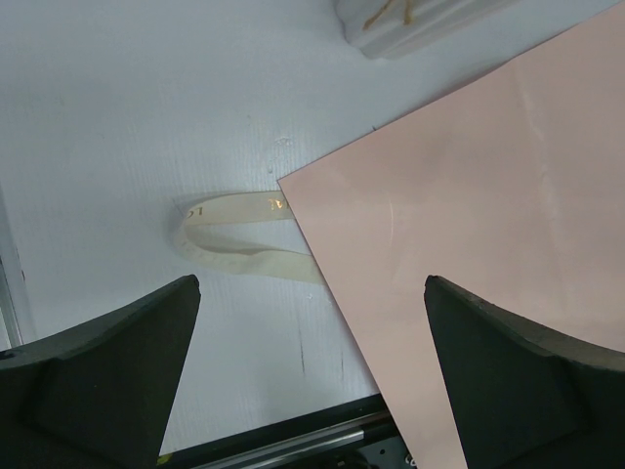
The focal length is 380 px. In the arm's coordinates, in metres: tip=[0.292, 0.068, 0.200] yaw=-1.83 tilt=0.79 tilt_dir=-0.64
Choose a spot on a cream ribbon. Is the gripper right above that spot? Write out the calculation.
Cream ribbon: at (222, 253)
Going straight down, the gripper lands at: (237, 228)
Gap right in the picture ≈ -0.014 m
Gap up in the picture ≈ -0.019 m
Picture right, in the arm's axes = (cos(yaw), sin(yaw)) = (cos(-1.83), sin(-1.83)) = (-0.256, -0.967)
Picture up, in the arm's axes = (-sin(yaw), cos(yaw)) = (0.967, -0.256)
Move = gap right * picture right + gap up * picture up = -0.014 * (-0.256, -0.967) + (-0.019) * (0.967, -0.256) = (-0.015, 0.018) m
New position = tip + move = (0.292, 0.068) + (-0.015, 0.018) = (0.277, 0.086) m
Length of the move = sqrt((-0.015)^2 + 0.018^2) = 0.023 m
Lined up (within 0.02 m)? 0.023 >= 0.02, so no
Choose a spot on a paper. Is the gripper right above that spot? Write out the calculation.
Paper: at (491, 191)
Going straight down, the gripper lands at: (237, 228)
Gap right in the picture ≈ 0.262 m
Gap up in the picture ≈ 0.027 m
Picture right, in the arm's axes = (cos(yaw), sin(yaw)) = (cos(-1.83), sin(-1.83)) = (-0.256, -0.967)
Picture up, in the arm's axes = (-sin(yaw), cos(yaw)) = (0.967, -0.256)
Move = gap right * picture right + gap up * picture up = 0.262 * (-0.256, -0.967) + 0.027 * (0.967, -0.256) = (-0.041, -0.260) m
New position = tip + move = (0.292, 0.068) + (-0.041, -0.260) = (0.251, -0.192) m
Length of the move = sqrt((-0.041)^2 + (-0.260)^2) = 0.263 m
Lined up (within 0.02 m)? 0.263 >= 0.02, so no
